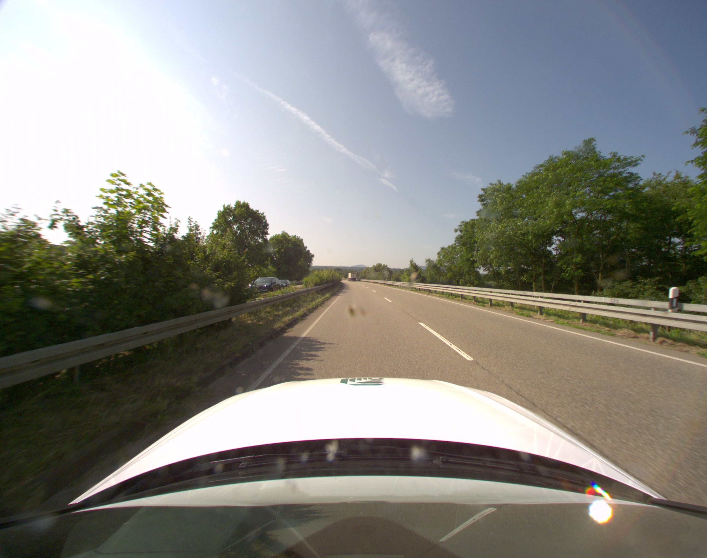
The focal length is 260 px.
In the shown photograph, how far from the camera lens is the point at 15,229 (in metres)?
2.43

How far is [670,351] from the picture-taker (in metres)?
5.13

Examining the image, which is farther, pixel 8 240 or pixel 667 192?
pixel 667 192

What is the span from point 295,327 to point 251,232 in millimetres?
39530

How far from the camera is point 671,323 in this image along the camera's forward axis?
230 inches

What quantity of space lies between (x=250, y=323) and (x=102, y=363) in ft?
12.3

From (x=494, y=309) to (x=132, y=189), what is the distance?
12.9 m

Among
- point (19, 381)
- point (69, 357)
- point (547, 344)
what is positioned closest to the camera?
point (19, 381)

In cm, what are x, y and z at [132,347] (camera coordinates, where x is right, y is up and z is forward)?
(-317, -97, 372)

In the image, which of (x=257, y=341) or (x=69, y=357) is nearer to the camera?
(x=69, y=357)

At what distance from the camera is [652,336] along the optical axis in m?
6.48

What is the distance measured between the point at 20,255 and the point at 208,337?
147 inches

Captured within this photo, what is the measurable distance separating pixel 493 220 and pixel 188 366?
31.2m

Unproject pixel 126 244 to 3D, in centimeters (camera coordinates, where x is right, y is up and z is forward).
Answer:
(-359, 50, 408)

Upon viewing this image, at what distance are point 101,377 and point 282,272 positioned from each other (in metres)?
74.1

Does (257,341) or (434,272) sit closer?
(257,341)

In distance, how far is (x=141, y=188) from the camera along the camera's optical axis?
431cm

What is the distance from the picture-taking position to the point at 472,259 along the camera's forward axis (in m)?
33.1

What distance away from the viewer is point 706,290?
14.0 metres

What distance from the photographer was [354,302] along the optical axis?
54.1ft

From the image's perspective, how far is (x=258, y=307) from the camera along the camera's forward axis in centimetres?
845

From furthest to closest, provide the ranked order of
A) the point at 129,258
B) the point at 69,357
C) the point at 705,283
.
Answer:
1. the point at 705,283
2. the point at 129,258
3. the point at 69,357

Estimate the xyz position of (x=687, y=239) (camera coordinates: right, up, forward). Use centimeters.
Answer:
(2142, 246, 1724)
